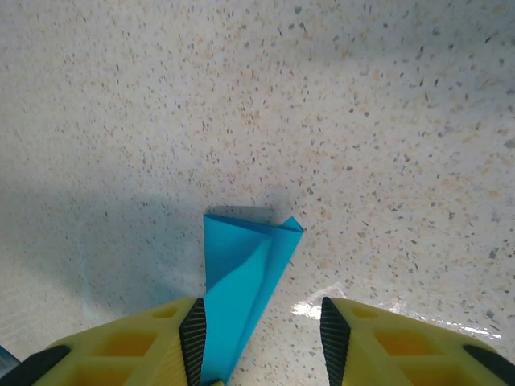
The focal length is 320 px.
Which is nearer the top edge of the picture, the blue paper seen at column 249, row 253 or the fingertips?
The blue paper seen at column 249, row 253.

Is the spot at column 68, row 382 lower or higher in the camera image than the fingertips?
Lower.

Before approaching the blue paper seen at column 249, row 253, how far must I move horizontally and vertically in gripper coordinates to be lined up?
Left by 0.8 centimetres, then down by 6.1 centimetres.

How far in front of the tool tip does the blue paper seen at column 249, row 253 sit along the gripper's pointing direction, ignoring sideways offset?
11.2 centimetres.

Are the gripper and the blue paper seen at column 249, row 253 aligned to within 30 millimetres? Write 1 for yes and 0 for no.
0

